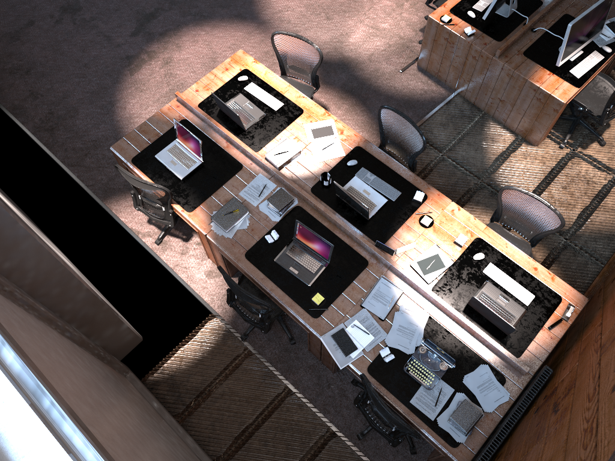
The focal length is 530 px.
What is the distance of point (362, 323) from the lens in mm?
4265

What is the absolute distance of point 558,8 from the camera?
588cm

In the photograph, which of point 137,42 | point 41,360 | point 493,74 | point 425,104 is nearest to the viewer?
point 41,360

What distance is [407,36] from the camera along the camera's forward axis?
6.71 metres

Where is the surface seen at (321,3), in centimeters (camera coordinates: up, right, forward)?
(298, 19, 699)

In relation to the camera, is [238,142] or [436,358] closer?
[436,358]

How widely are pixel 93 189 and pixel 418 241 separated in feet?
11.4

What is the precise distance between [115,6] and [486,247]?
5.64 m

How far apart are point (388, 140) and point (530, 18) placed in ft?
7.42

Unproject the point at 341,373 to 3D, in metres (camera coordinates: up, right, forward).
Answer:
(-1.30, 0.31, 4.82)

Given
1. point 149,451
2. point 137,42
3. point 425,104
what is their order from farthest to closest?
point 137,42, point 425,104, point 149,451

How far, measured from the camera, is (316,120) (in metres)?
5.20

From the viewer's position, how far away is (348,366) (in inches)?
165

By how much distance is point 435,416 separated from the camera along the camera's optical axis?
3934 millimetres

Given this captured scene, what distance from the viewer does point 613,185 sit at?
571cm

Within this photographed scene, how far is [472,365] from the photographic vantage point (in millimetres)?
4108

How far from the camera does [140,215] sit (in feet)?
18.3

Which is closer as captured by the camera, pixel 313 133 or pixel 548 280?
pixel 548 280

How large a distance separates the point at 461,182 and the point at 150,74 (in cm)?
388

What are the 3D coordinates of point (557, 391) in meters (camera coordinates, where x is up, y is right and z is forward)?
(-1.09, 1.69, 3.61)

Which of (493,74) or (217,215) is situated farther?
(493,74)

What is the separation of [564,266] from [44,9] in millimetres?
7024

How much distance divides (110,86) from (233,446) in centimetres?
436
